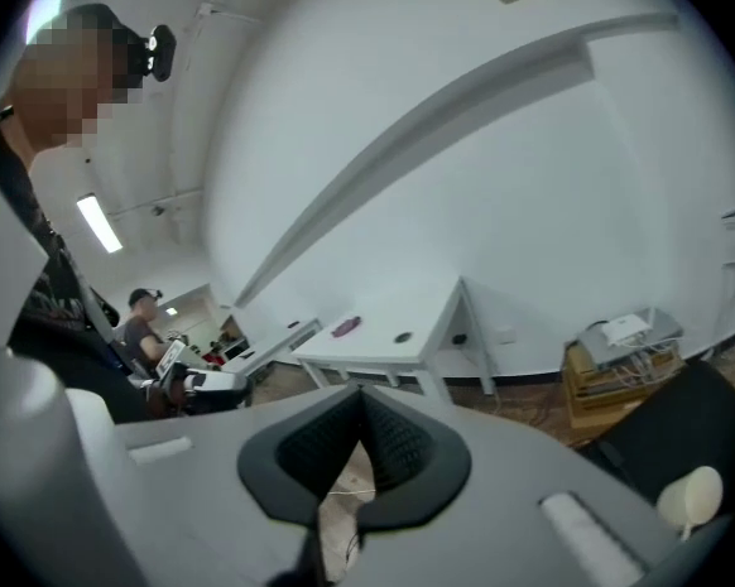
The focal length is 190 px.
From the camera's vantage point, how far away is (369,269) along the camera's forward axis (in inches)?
45.64

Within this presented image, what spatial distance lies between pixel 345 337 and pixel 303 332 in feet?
3.235

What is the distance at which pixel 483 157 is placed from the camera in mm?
585

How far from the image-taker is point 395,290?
43.85 inches

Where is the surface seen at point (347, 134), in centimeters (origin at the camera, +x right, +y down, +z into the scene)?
(-8.4, -73.0, 71.8)

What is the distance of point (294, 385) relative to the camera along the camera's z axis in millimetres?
2253

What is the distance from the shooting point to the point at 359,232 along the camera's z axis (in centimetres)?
108.2

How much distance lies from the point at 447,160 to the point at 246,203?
5.366 feet

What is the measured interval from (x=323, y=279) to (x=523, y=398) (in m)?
1.519

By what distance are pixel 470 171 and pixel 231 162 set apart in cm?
198.8

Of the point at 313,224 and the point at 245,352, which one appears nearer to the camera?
the point at 313,224

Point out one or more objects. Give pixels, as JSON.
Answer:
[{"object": "cup", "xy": [692, 496]}]

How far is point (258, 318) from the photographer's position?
9.316 feet

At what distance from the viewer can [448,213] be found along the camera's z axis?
0.767 meters

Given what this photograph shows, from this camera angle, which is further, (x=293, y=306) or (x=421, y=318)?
(x=293, y=306)

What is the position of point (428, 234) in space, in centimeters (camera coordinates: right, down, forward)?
(29.2, -28.1, 86.2)

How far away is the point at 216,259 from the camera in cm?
265.4
